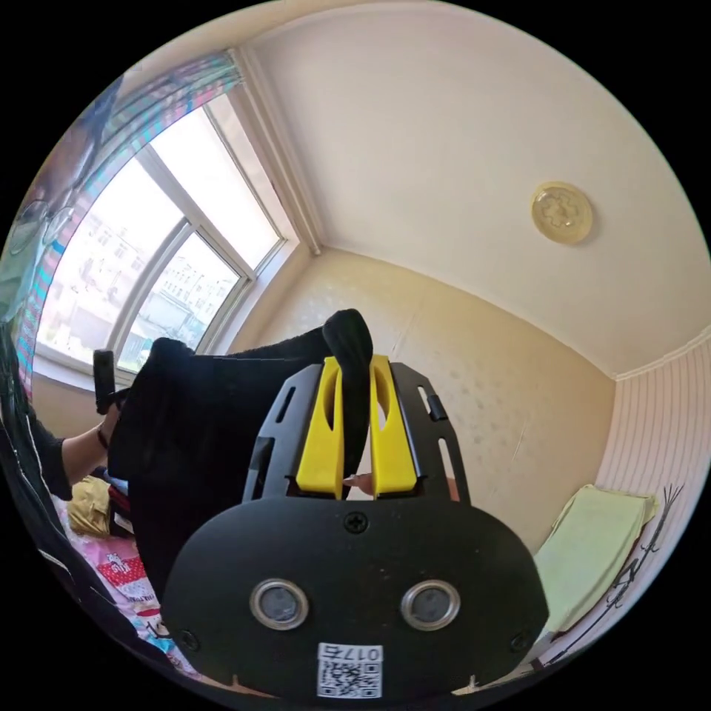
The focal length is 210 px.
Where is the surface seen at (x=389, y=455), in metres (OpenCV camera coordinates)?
(0.012, 0.033, 0.067)

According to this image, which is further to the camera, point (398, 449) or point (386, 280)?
point (386, 280)

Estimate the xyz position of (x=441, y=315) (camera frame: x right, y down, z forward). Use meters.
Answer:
(0.730, -0.394, 1.625)

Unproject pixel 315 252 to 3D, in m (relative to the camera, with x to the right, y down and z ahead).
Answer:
(-0.416, -1.146, 1.968)

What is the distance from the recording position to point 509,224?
0.918m

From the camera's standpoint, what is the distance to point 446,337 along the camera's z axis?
1568 millimetres

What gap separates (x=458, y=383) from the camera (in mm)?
1461

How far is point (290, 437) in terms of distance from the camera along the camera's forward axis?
0.235ft

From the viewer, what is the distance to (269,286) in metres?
1.704

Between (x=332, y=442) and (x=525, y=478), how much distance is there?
73.53 inches

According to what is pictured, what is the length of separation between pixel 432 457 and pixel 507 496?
1.812 meters

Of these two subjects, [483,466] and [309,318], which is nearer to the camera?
[483,466]

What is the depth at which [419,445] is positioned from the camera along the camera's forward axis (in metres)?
0.069

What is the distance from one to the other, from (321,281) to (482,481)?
2.241 m

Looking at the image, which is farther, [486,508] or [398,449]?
[486,508]

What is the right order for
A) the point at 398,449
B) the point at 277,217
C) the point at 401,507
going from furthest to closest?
1. the point at 277,217
2. the point at 398,449
3. the point at 401,507

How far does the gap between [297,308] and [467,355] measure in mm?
1591

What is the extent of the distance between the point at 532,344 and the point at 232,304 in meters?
2.556

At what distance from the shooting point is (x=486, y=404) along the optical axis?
1.354m

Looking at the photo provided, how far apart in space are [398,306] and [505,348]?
97.9 cm

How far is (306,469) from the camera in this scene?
0.063 meters

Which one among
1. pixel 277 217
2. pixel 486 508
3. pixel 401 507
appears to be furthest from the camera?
pixel 277 217

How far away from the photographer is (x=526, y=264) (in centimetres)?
106.6
